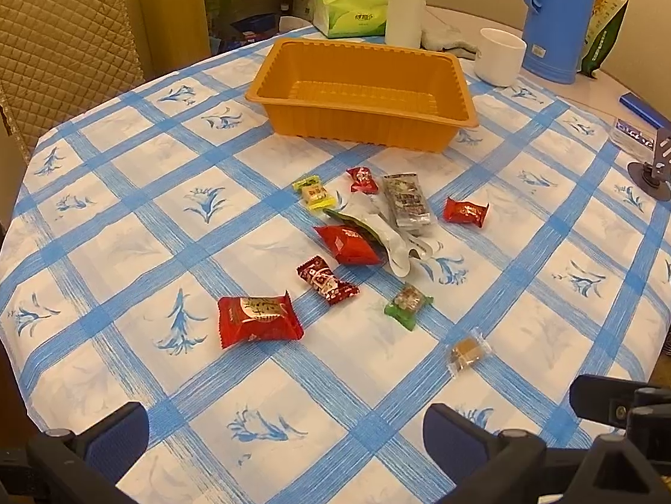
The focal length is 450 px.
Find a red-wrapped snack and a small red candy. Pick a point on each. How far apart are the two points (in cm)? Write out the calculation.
Red-wrapped snack: at (242, 317), depth ≈ 35.4 cm
Small red candy: at (456, 211), depth ≈ 44.9 cm
Offset in the image plane ≈ 24.1 cm
Depth offset = 44.9 − 35.4 = 9.5 cm
Total distance = √(offset in the image plane² + depth offset²) = √(24.1² + 9.5²) = 25.9 cm
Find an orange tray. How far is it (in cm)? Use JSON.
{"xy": [356, 92], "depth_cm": 61.9}
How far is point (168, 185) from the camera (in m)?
0.50
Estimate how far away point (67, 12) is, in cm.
93.0
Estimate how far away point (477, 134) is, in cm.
55.6
